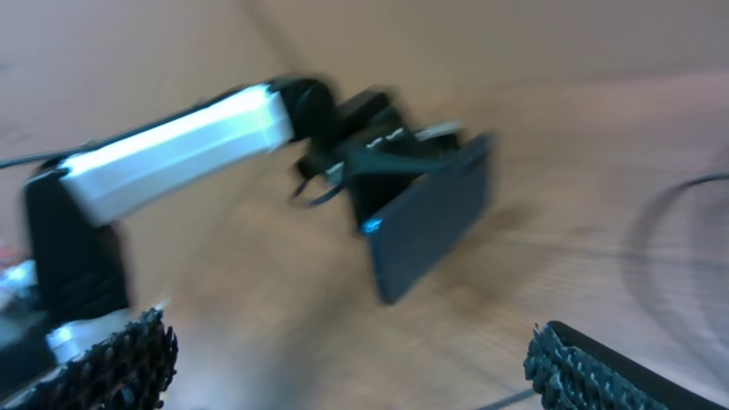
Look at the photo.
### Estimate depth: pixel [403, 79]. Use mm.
797

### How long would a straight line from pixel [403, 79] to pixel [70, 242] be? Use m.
0.676

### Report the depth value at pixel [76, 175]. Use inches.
11.0

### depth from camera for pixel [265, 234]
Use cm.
80.0

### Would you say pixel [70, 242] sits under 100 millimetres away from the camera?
No

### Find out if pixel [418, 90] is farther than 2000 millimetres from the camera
No

